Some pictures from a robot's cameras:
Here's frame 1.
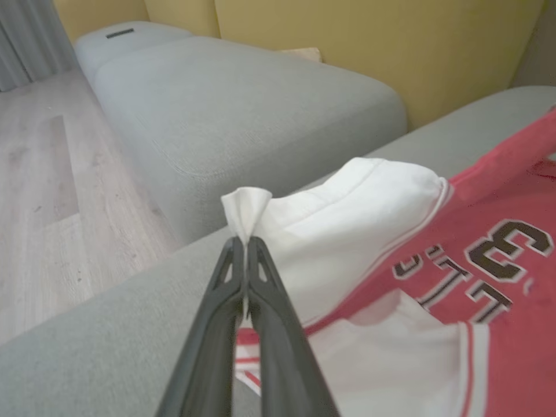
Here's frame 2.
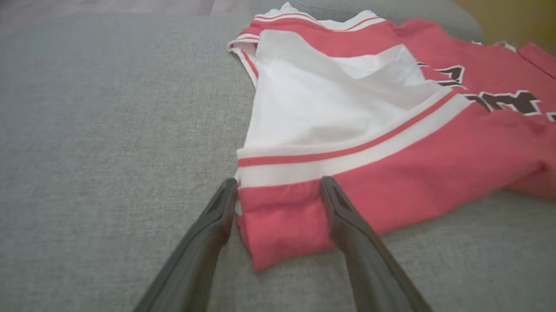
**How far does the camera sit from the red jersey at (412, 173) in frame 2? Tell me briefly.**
I'd estimate 0.109 meters.

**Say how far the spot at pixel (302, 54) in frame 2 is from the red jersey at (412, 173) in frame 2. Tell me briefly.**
Just about 0.109 meters.

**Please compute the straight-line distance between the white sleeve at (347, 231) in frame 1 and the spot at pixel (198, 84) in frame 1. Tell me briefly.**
Just about 0.685 meters.

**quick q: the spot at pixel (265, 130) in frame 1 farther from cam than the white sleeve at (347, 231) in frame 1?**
yes

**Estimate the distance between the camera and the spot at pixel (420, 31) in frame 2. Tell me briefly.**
0.230 meters from the camera.

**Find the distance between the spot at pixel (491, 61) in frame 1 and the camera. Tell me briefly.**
Its depth is about 0.660 meters.

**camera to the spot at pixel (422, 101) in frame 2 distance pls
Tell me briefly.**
Approximately 0.135 meters.

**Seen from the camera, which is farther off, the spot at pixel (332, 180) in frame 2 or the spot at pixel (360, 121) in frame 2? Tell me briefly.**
It would be the spot at pixel (360, 121) in frame 2.

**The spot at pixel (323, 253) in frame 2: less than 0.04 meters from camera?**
no

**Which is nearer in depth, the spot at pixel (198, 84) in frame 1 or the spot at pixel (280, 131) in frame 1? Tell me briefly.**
That would be the spot at pixel (280, 131) in frame 1.

